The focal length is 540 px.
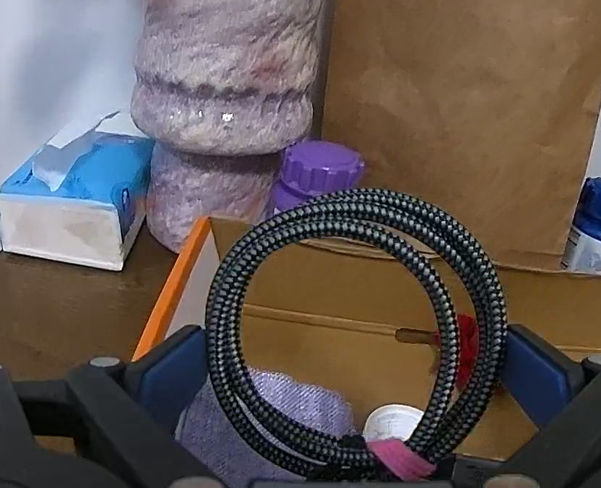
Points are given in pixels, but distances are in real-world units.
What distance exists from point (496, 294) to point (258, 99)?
9.23 inches

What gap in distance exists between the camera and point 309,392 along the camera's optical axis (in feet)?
0.91

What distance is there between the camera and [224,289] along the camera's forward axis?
14.3 centimetres

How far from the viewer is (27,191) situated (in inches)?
13.63

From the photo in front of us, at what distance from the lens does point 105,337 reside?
320 mm

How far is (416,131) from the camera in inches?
14.23

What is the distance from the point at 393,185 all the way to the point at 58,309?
0.25 meters

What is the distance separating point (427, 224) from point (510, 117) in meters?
0.23

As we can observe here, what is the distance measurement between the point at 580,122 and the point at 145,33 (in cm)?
30.4

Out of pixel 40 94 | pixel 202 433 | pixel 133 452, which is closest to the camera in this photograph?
pixel 133 452

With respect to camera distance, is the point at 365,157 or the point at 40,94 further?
the point at 40,94

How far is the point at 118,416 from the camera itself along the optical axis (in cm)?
8.0

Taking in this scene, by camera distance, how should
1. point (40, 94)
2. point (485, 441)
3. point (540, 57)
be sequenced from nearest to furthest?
point (485, 441) → point (540, 57) → point (40, 94)

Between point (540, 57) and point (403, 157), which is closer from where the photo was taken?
point (540, 57)

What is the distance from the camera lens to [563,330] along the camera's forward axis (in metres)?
0.35

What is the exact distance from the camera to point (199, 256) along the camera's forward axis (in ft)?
0.97

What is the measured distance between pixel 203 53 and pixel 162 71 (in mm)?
32

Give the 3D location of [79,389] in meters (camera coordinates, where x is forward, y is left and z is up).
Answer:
(0.088, 0.040, -0.026)

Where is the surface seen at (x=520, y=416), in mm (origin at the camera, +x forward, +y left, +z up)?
(298, -131, -108)

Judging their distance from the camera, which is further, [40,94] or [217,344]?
[40,94]

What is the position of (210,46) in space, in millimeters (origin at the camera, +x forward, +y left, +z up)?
(305, 56, 117)

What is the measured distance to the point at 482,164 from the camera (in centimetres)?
35.3

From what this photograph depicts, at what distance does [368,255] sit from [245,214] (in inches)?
4.07
